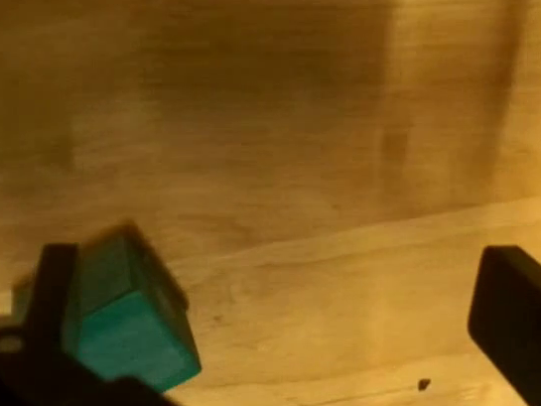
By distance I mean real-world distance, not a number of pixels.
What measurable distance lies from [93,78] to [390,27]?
7.7 cm

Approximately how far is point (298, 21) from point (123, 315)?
0.085 metres

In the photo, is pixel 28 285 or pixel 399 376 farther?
pixel 399 376

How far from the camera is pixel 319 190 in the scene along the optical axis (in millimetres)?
212

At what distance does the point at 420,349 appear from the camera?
0.835ft

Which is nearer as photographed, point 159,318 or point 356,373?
point 159,318

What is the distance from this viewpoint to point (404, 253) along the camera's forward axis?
232 mm

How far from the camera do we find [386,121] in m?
0.208

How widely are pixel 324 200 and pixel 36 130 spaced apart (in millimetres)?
84

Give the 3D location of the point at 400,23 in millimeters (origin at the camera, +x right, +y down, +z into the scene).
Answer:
(32, -45, 196)

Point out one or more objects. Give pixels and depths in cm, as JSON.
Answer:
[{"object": "block", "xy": [136, 338], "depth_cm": 17.3}]

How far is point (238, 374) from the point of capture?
23.8 centimetres

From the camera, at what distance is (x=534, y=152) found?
0.227 meters

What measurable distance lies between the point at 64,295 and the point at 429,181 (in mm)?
127

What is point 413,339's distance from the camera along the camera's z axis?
0.252 m

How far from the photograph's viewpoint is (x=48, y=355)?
4.19 inches

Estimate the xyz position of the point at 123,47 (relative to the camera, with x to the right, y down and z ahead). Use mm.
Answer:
(-36, -38, 177)

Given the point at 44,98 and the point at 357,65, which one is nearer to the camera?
the point at 44,98
